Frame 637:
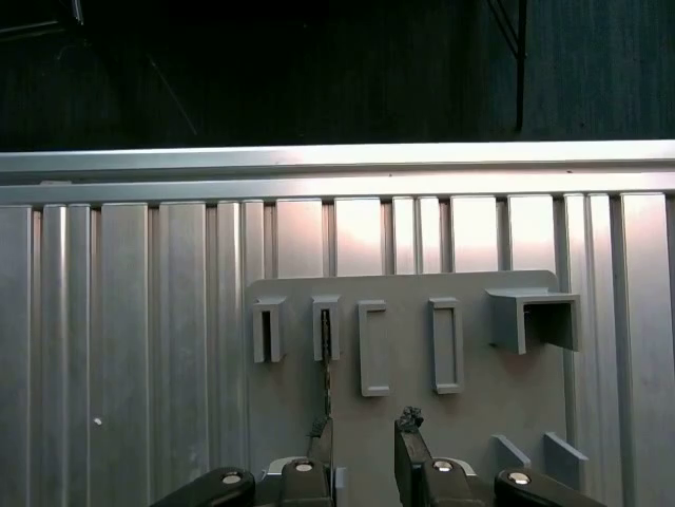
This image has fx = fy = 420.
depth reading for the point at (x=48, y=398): 28 centimeters.
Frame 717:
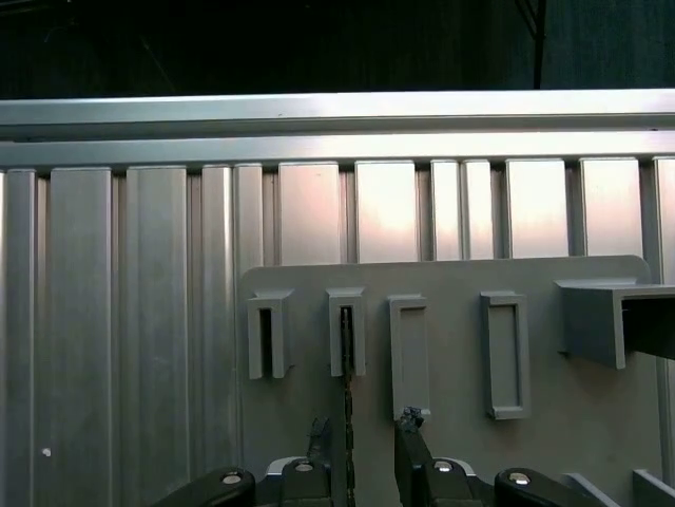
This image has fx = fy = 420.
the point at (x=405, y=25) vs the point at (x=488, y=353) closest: The point at (x=488, y=353).
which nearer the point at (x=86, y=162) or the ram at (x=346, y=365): The ram at (x=346, y=365).
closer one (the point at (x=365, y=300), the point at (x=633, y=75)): The point at (x=365, y=300).
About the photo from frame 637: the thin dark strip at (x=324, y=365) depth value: 26 centimeters.
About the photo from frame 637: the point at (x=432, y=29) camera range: 115 centimeters.
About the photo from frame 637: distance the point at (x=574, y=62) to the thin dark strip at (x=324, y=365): 129 centimeters.
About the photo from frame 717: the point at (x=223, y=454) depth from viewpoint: 21 centimeters.
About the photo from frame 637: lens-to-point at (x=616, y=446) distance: 28 centimeters.
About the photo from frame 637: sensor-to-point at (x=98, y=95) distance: 112 centimeters.
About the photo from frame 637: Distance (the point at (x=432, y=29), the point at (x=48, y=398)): 123 centimeters.
